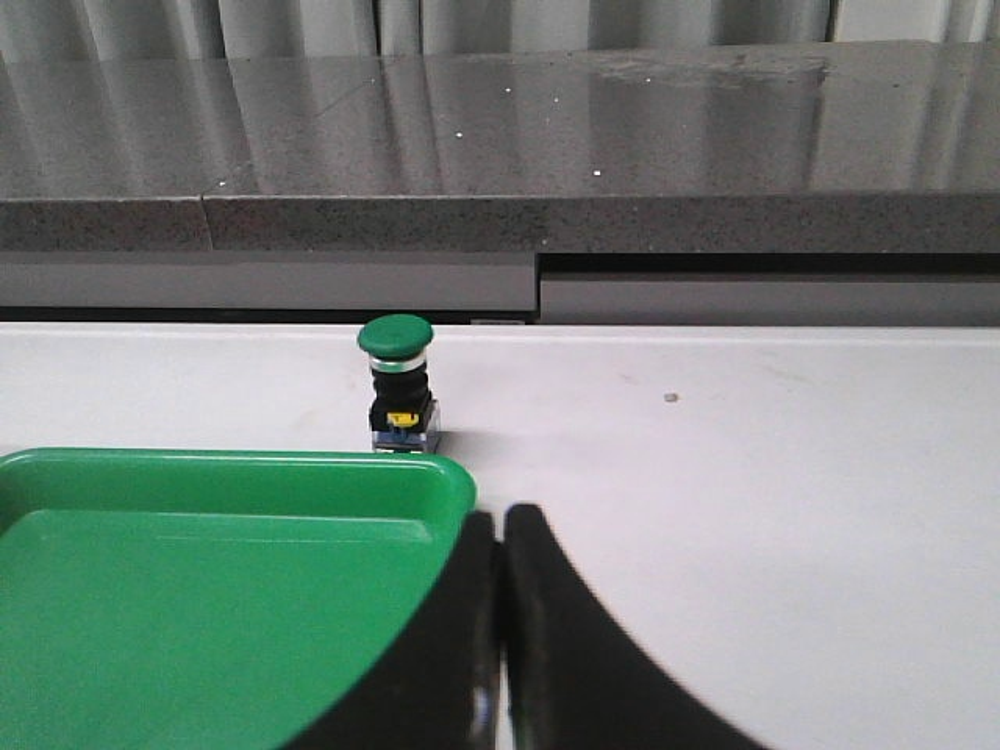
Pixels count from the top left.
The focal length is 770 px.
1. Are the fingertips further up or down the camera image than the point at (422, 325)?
Down
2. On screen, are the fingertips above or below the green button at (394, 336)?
Below
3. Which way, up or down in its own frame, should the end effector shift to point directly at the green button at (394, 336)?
Down
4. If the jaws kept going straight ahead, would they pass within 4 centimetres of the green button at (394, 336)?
Nope
